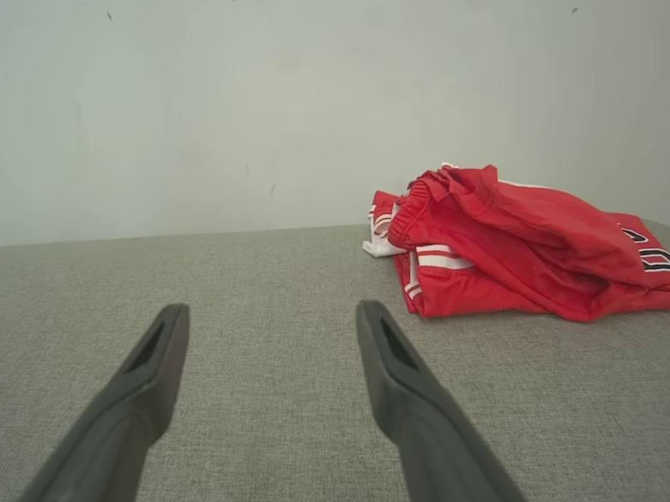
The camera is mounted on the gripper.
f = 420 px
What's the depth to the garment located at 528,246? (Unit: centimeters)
27.9 centimeters
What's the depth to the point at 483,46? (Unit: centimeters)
51.6 centimeters
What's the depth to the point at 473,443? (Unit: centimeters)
6.9 centimeters
